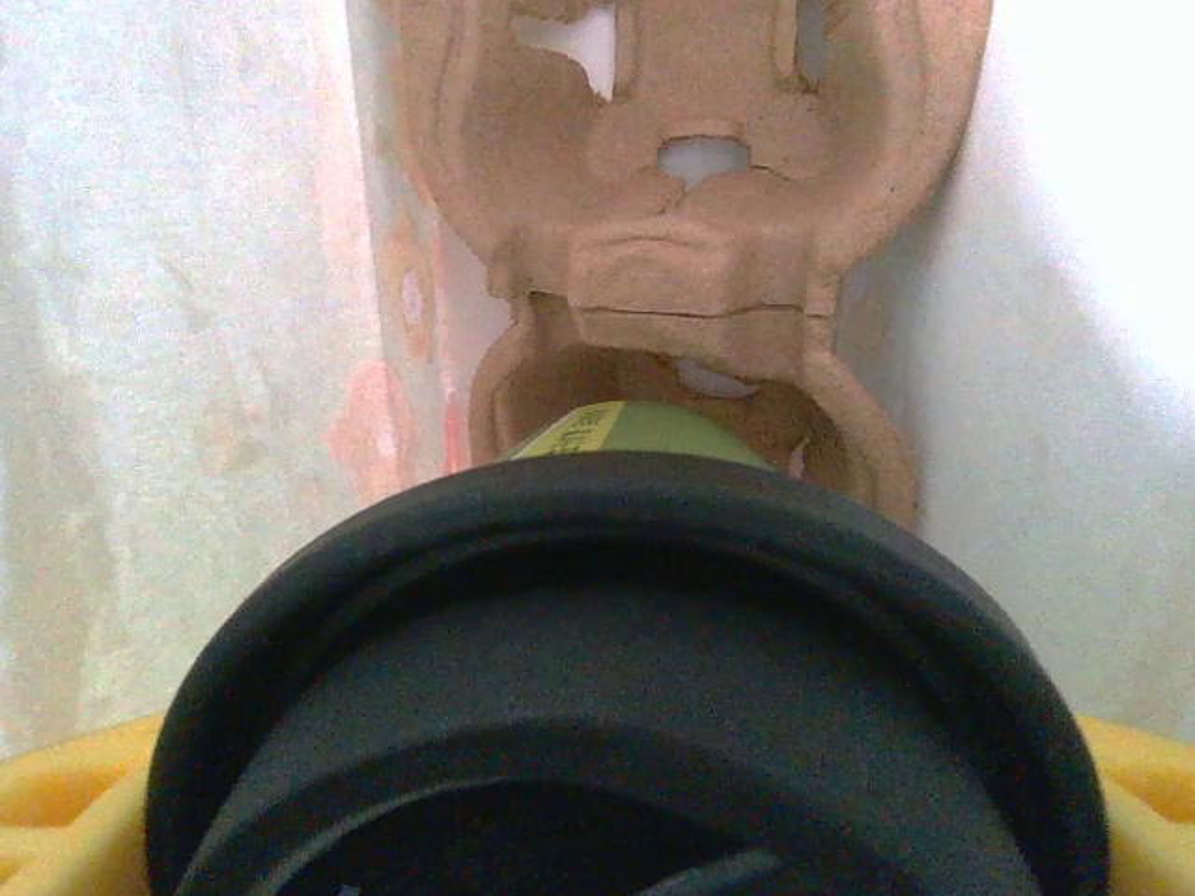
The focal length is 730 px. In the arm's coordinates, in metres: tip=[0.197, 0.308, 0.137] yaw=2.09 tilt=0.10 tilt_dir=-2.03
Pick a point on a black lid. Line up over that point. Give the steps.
Black lid: pixel (617, 637)
Spot straight below the gripper: (633, 414)
Gap right in the picture ≈ 0.002 m
Gap up in the picture ≈ 0.031 m (measured parallel to the ground, though from here the point appears below the landing spot)
Picture right, in the arm's axes = (cos(yaw), sin(yaw)) = (cos(2.09), sin(2.09)) = (-0.496, 0.868)
Picture up, in the arm's axes = (-sin(yaw), cos(yaw)) = (-0.868, -0.496)
Move = gap right × picture right + gap up × picture up = 0.002 × (-0.496, 0.868) + 0.031 × (-0.868, -0.496) = (-0.028, -0.014) m
Goal = tip + move = (0.197, 0.308) + (-0.028, -0.014) = (0.169, 0.294) m
Length of the move = √((-0.028)² + (-0.014)²) = 0.031 m
Lined up to begin with (within 0.02 m)? 0.031 ≥ 0.02, so no
